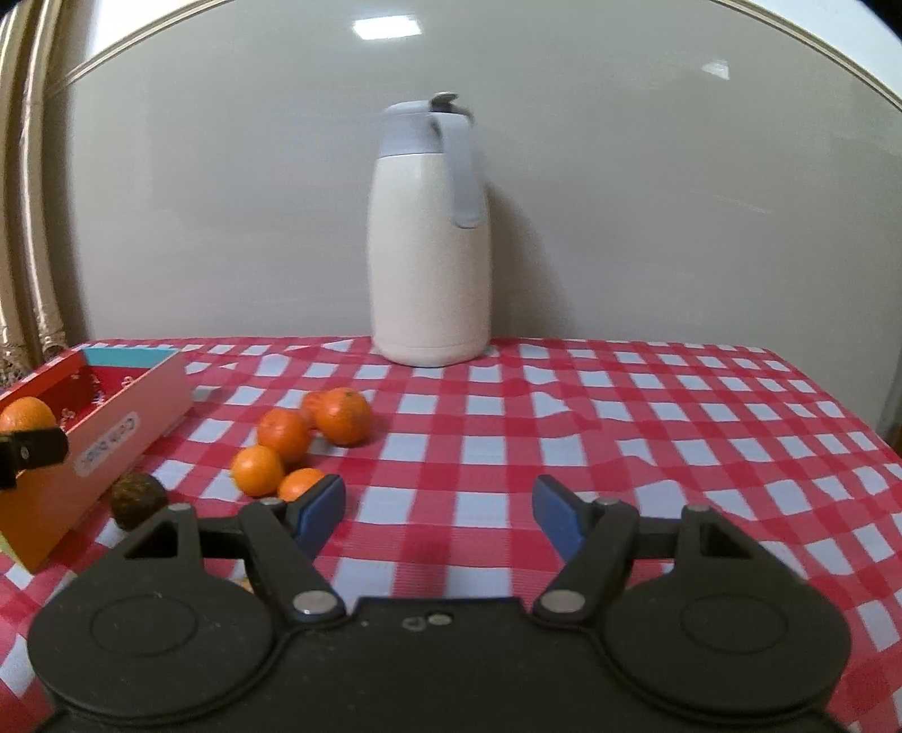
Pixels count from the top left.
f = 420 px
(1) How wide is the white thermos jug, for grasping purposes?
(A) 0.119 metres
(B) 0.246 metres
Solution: A
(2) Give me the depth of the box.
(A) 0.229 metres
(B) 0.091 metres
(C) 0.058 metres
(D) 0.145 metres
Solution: A
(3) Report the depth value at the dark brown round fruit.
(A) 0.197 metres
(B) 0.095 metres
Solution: A
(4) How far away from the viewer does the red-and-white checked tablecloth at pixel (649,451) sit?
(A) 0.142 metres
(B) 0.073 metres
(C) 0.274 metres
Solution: C
